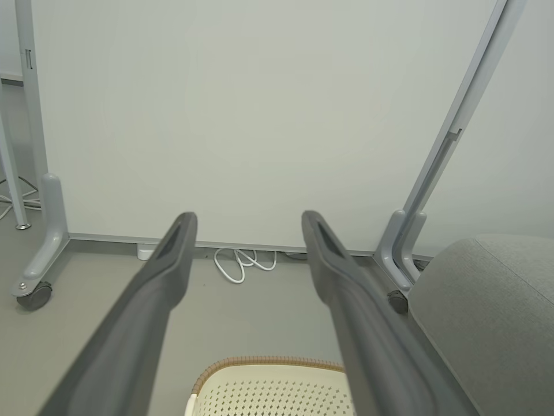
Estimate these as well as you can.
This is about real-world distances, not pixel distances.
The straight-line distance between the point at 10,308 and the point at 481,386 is 94.3 centimetres.
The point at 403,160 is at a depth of 79.7 centimetres.
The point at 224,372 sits 43.4 centimetres from the camera.
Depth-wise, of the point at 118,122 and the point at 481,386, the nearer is the point at 481,386.
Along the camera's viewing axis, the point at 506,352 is 46.6 centimetres out.
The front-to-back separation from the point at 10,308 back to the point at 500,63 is 13.4 centimetres.
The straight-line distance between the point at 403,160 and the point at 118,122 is 73.1 centimetres.
